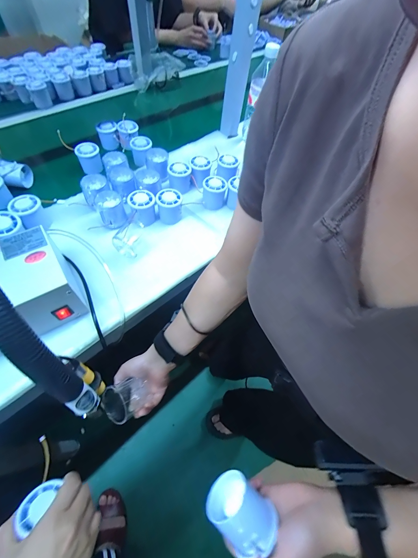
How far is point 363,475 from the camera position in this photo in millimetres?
266

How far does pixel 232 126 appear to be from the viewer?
747mm

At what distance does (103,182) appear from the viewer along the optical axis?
1.716ft

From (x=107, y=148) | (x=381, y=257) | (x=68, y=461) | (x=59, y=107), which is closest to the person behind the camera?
(x=381, y=257)

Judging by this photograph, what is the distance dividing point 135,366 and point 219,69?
1.30m

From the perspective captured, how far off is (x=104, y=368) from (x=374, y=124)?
20.80 inches

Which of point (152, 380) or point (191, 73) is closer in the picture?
point (152, 380)

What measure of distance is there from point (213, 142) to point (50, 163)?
1.545ft

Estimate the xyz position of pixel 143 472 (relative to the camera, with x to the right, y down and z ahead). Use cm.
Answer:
(-24.8, 72.4, 92.0)

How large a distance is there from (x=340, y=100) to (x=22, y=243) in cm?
42.9

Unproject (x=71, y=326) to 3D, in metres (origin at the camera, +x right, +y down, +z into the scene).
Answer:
(-0.237, 0.082, 0.417)

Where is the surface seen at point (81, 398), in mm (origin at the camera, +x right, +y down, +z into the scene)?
(-143, 134, 273)

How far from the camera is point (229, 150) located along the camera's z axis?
0.75m

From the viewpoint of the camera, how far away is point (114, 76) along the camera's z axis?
87.5 cm

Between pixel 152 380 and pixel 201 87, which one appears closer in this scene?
pixel 152 380

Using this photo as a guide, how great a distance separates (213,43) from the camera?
4.001 ft

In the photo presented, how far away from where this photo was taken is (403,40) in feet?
0.38

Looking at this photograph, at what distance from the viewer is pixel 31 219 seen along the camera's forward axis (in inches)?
18.52

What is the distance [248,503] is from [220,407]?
85.2cm

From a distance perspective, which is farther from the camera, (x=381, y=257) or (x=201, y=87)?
(x=201, y=87)

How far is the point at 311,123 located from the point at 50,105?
0.98m

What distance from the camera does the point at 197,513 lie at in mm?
871

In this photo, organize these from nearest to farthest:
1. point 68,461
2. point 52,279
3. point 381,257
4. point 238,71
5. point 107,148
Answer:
point 381,257 → point 52,279 → point 238,71 → point 107,148 → point 68,461
